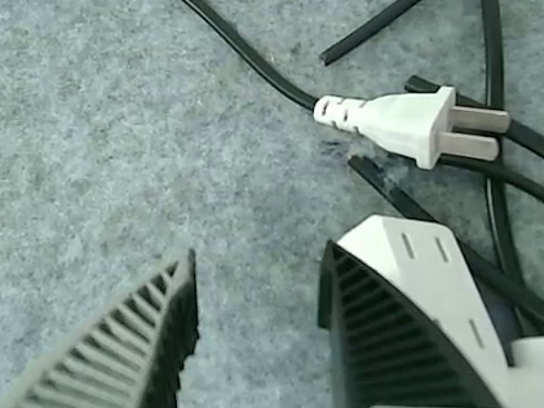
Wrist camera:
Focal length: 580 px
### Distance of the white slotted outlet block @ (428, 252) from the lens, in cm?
15 centimeters

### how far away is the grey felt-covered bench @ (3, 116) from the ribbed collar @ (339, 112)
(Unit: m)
0.12 meters

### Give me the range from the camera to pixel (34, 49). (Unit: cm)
21 centimeters

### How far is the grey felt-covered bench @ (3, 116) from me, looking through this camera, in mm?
201 millimeters

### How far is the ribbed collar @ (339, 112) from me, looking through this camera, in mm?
173 millimeters

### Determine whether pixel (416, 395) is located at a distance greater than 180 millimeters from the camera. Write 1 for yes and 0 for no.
0

